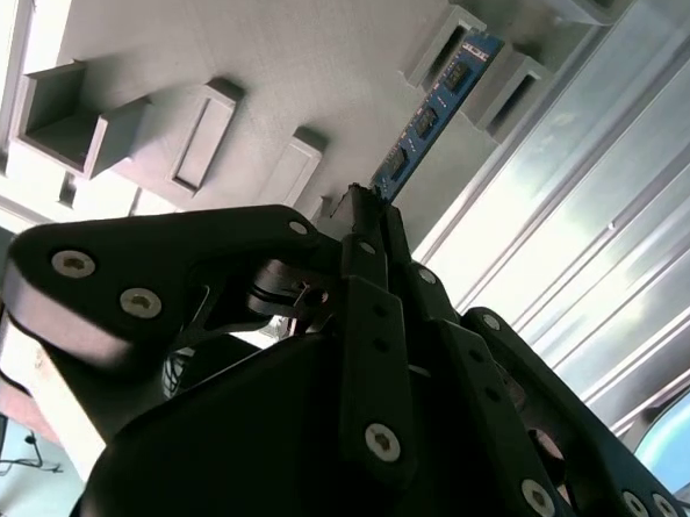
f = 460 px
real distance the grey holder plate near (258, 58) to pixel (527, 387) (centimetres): 18.2
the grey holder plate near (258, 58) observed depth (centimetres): 21.3
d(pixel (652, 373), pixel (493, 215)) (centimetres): 16.4
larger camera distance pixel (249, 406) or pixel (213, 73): pixel (213, 73)
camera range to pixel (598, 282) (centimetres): 27.3
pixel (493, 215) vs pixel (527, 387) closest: pixel (527, 387)
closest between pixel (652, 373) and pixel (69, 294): pixel (69, 294)
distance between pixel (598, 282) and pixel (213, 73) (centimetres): 24.3
